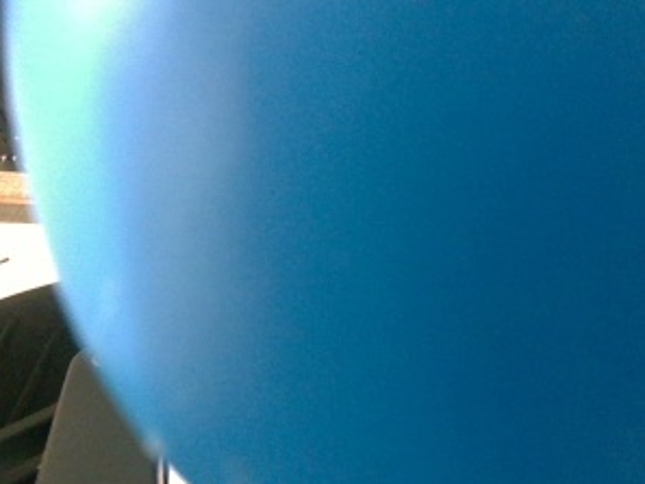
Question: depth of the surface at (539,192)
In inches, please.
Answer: 1.6

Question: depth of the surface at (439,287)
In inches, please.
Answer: 1.7

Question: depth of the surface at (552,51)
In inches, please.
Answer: 1.5

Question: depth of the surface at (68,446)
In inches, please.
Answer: 2.5

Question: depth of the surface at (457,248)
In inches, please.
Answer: 1.7

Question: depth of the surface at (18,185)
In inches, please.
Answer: 53.9

